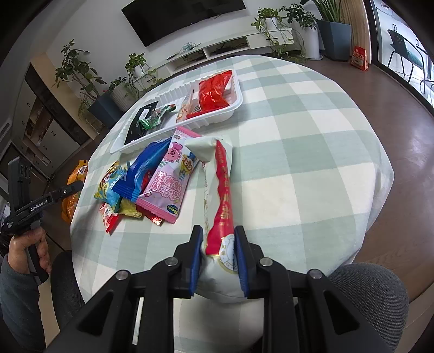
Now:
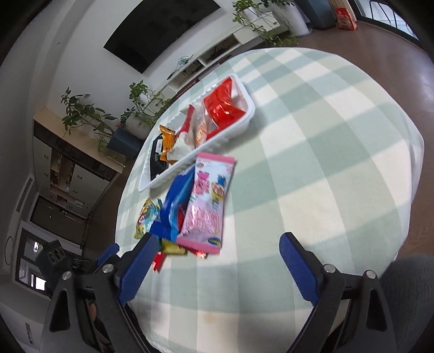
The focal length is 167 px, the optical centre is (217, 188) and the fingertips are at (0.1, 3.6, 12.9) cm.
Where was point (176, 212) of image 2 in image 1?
[143, 174]
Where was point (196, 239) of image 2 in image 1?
[156, 202]
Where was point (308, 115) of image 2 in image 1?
[289, 121]
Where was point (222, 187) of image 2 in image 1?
[192, 162]
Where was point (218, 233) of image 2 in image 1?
[178, 202]
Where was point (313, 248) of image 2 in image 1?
[268, 232]
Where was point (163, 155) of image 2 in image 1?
[146, 122]
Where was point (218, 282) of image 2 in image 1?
[167, 251]
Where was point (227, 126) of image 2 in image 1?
[210, 111]
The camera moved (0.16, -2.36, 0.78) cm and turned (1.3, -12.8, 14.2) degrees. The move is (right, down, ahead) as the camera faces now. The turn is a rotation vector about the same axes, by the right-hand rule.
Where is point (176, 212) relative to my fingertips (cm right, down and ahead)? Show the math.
Match in image 1: (143, 174)
Lens distortion: small
With the camera's turn undone = (143, 174) rotated by (-1.3, 12.8, -14.2) degrees = (183, 191)
Shift in y = 191 - 212 = -21 px
Pixels from centre = 191 - 188 = 3 px
Depth = (focal length * move down - pixels from centre * move ahead) / shift = (167 * (-2.36) - 3 * 0.78) / (-21) = (-394.12 - 2.34) / (-21) = -396.46 / (-21) = 18.9 cm
Right of the camera ≈ -4.8 cm
Down from the camera ≈ 2.8 cm
Offset = (right, down, depth) - fingertips = (-4.8, 2.8, 18.9) - (0.1, 3.6, 12.9) = (-4.9, -0.8, 6.0) cm
Between the fingers? no
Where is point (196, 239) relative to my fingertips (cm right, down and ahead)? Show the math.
Match in image 1: (156, 202)
Lens distortion: small
With the camera's turn undone = (156, 202) rotated by (-1.3, 12.8, -14.2) degrees = (201, 214)
Shift in y = 214 - 239 = -25 px
Pixels from centre = 214 - 188 = 26 px
Depth = (focal length * move down - pixels from centre * move ahead) / shift = (167 * (-2.36) - 26 * 0.78) / (-25) = (-394.12 - 20.28) / (-25) = -414.4 / (-25) = 16.6 cm
Right of the camera ≈ -2.2 cm
Down from the camera ≈ 5.2 cm
Offset = (right, down, depth) - fingertips = (-2.2, 5.2, 16.6) - (0.1, 3.6, 12.9) = (-2.3, 1.6, 3.7) cm
Between the fingers? no
